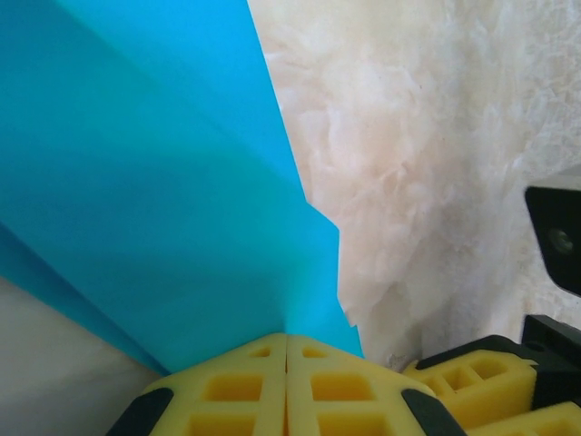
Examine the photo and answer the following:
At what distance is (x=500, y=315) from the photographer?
0.21 m

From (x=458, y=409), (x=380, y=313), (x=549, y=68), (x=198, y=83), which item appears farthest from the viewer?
(x=549, y=68)

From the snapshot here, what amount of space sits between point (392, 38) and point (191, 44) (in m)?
0.08

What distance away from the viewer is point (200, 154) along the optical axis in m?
0.07

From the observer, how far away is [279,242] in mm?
88

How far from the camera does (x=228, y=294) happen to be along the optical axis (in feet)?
0.26

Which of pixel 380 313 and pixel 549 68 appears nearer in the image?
pixel 380 313

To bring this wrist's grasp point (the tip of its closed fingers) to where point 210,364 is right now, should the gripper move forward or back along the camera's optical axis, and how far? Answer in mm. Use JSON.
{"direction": "back", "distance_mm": 20}

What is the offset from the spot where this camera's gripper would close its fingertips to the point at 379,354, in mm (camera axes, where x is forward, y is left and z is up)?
(35, -33, -14)

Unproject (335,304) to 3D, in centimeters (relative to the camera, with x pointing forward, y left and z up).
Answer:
(10.8, -1.5, -2.5)

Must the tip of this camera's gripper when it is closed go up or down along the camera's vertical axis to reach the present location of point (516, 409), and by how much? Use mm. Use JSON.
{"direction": "down", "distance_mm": 21}

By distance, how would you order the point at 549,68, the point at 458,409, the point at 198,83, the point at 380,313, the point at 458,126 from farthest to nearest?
the point at 549,68
the point at 458,126
the point at 380,313
the point at 458,409
the point at 198,83

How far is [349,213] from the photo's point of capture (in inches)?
4.38

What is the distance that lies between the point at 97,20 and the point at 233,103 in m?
0.03

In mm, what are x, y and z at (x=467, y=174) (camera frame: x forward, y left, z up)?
(166, -86, 22)

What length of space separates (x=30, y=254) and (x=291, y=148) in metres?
0.06

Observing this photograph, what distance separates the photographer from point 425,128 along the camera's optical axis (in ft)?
0.45

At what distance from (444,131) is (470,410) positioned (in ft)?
0.34

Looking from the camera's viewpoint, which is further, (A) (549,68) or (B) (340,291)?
(A) (549,68)

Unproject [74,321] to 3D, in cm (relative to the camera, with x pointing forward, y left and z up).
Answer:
(6.3, 3.7, -1.8)

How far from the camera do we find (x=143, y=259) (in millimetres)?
66

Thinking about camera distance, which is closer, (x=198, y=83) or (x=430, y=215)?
(x=198, y=83)

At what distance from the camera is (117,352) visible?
0.07 m

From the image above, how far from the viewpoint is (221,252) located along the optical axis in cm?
7.7

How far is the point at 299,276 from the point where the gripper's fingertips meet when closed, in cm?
2.0

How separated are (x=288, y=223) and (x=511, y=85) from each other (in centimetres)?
17.9
